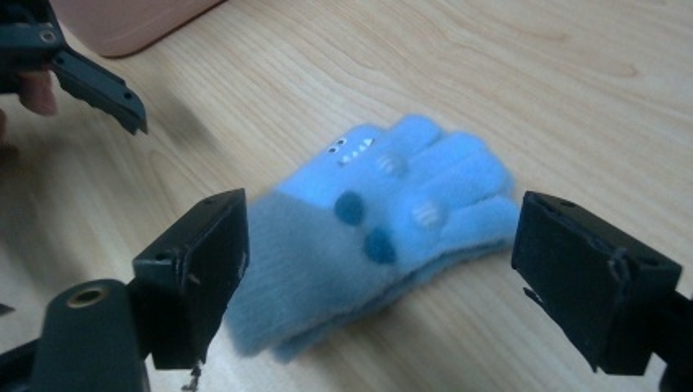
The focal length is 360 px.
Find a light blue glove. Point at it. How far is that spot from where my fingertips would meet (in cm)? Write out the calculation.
Where the fingertips would meet: at (374, 216), depth ≈ 11.2 cm
Light blue glove: at (396, 208), depth ≈ 14.5 cm
Ahead = object depth - fingertip depth = 14.5 - 11.2 = 3.3 cm
Right of the fingertips ≈ 1.2 cm
Down from the fingertips ≈ -0.1 cm
Straight-line distance = √(ahead² + right² + down²) = √(3.3² + 1.2² + (-0.1)²) = 3.5 cm
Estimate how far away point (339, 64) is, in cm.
21.8
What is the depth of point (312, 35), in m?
0.23
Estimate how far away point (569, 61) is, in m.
0.20
